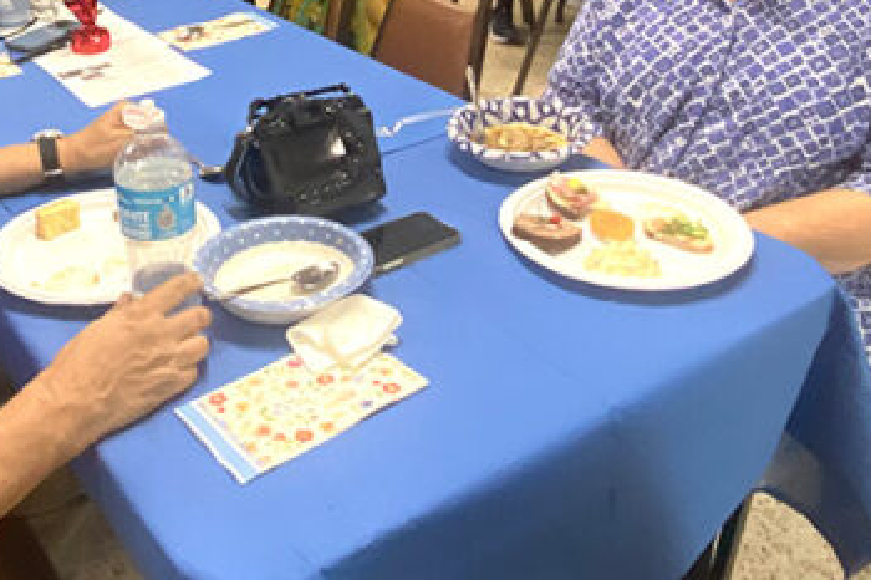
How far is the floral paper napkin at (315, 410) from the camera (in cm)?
101.3
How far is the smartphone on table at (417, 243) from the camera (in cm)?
127.3
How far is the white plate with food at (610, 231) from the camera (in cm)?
126.6
